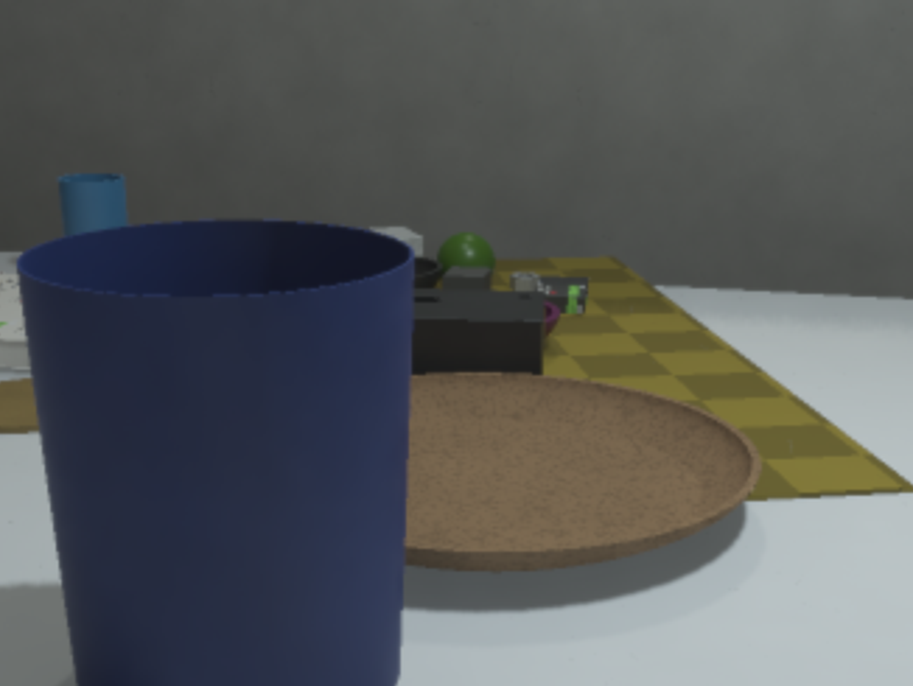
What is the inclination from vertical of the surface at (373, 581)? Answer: 3 degrees
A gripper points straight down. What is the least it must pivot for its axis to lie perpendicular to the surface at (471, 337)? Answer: 90 degrees
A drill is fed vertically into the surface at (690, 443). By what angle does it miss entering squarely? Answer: 33 degrees
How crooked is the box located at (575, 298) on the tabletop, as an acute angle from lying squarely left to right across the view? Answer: 83 degrees
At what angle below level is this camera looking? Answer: 15 degrees
